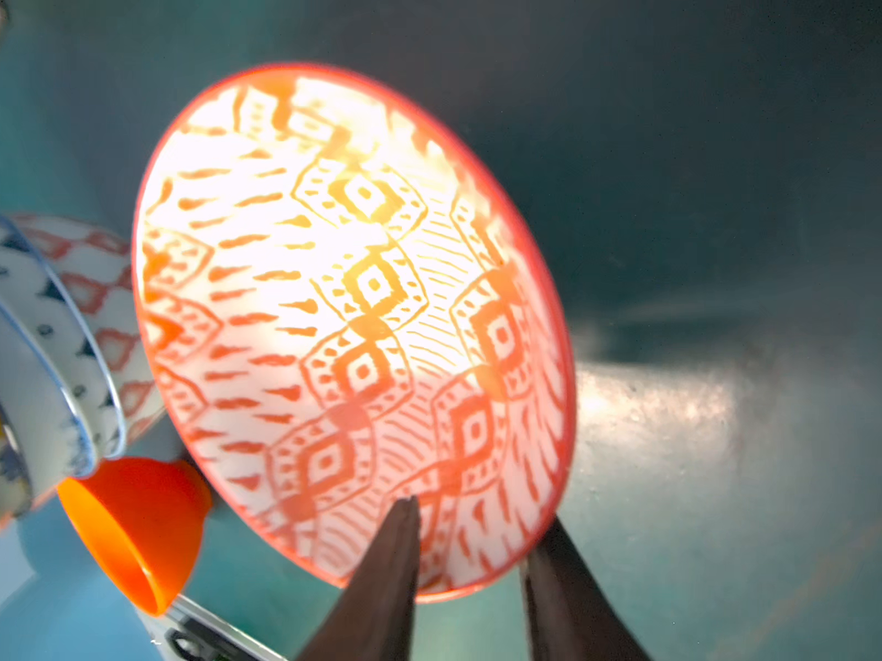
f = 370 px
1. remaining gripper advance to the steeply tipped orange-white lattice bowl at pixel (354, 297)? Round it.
4 centimeters
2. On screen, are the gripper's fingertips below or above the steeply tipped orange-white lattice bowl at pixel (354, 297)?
below
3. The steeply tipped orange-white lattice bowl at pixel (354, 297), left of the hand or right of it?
left
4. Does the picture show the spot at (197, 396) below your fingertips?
no
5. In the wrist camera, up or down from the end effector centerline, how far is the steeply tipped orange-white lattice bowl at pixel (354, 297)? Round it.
up by 4 centimeters
